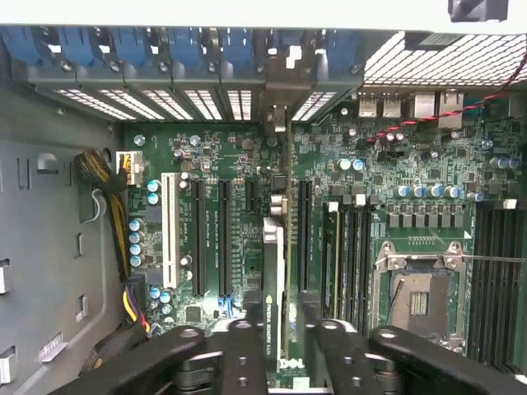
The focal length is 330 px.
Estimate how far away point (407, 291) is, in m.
0.26
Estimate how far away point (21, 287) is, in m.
0.14
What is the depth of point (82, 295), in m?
0.20
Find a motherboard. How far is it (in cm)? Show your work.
Location: (339, 209)
Edges: (131, 264), (481, 228)
Size in the image = √((481 − 131)² + (264 − 228)²) = 352 px
Actual size ≈ 27.8 cm
Depth = focal length × actual size / size in the image = 330 × 27.8 / 352 = 26.1 cm
